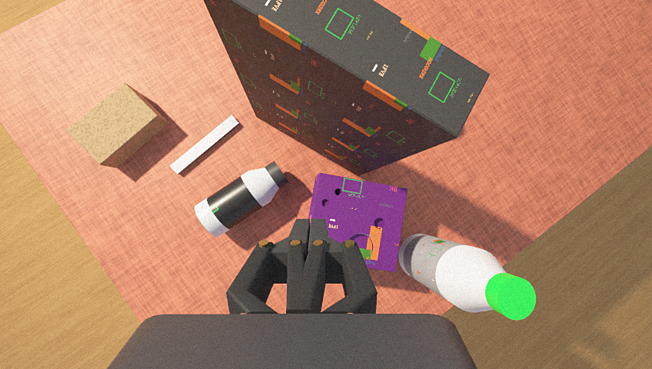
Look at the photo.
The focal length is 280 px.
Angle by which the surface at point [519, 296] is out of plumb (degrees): 90
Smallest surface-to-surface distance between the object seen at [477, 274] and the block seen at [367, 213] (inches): 1
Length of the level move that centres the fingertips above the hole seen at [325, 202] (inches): 1
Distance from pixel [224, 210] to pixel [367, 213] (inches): 6
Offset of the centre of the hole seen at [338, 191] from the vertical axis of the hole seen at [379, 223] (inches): 2
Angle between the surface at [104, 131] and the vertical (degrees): 90
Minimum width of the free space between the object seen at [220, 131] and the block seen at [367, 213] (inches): 4
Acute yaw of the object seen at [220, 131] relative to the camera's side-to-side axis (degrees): 42
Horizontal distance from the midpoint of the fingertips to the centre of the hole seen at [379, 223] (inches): 3
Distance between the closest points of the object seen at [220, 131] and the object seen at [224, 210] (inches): 2
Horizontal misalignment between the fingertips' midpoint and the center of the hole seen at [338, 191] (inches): 2
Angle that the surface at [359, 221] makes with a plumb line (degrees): 90
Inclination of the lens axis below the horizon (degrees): 83
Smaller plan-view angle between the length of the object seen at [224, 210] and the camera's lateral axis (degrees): 35
